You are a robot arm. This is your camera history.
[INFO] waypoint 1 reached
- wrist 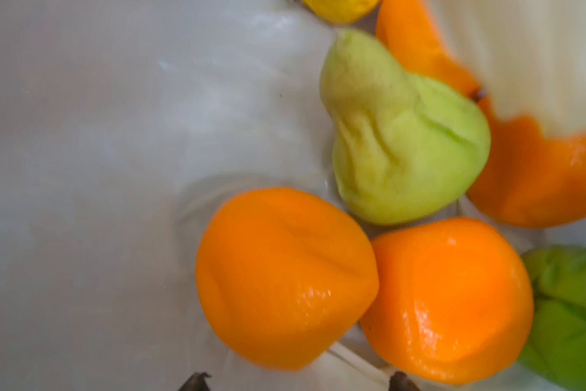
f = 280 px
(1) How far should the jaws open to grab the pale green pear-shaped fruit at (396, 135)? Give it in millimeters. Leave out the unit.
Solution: 76
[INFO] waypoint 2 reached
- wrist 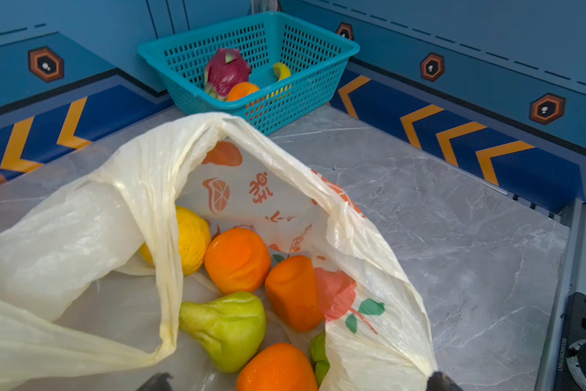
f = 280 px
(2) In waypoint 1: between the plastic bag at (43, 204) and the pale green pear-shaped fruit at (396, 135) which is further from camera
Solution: plastic bag
